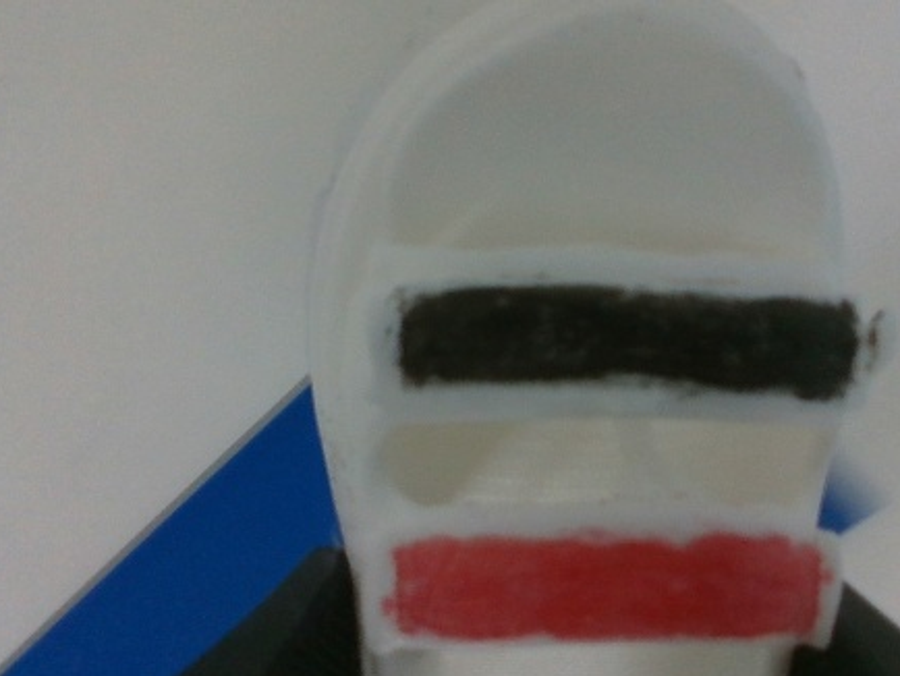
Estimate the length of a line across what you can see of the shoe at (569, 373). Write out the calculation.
Actual size ≈ 11.6 cm
Edges: (312, 373), (867, 373)
Size in pixels = 867 - 312 = 555 px
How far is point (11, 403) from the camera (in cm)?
21.0
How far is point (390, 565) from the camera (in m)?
0.088
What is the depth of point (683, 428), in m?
0.091
